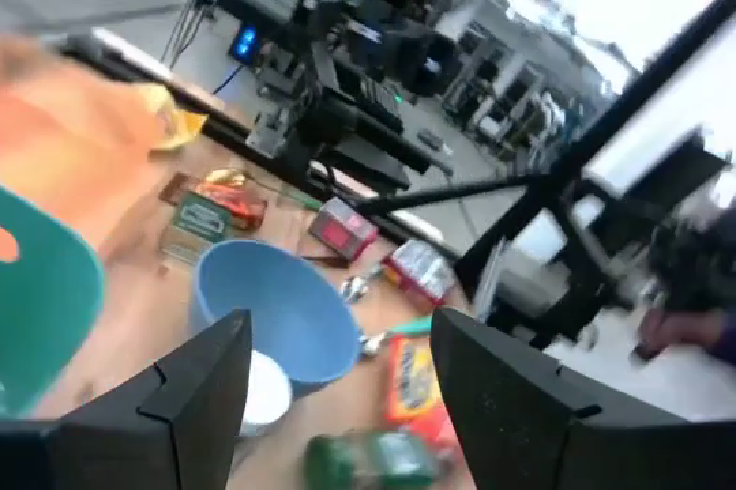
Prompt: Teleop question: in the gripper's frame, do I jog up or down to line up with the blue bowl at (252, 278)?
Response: down

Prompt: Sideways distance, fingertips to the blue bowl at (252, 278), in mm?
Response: left: 59 millimeters

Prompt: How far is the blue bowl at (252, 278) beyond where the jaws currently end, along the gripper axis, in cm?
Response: 28.5 centimeters

